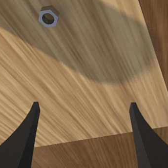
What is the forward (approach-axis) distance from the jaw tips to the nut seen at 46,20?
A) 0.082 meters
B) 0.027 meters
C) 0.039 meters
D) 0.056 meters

A

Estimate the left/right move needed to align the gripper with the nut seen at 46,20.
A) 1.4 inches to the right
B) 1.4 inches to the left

B

